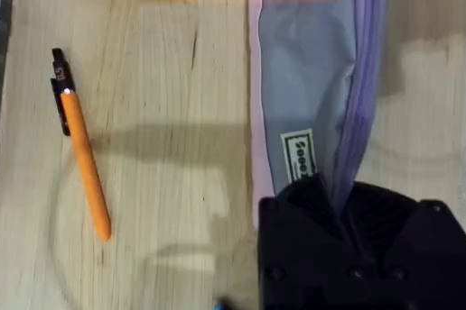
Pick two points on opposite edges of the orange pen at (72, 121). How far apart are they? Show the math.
True size ≈ 14.6 cm
Edge pixels: (53, 50), (104, 240)
Size in pixels = √((104 - 53)² + (240 - 50)²) = 197 px
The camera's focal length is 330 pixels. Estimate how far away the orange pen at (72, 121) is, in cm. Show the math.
Depth = focal length × true size / size in pixels = 330 × 14.6 / 197 = 24.5 cm
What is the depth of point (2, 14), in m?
0.24
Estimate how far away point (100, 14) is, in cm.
25.3
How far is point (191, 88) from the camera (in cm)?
25.8
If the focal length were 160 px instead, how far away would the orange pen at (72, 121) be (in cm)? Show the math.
Depth = focal length × true size / size in pixels = 160 × 14.6 / 197 = 11.9 cm
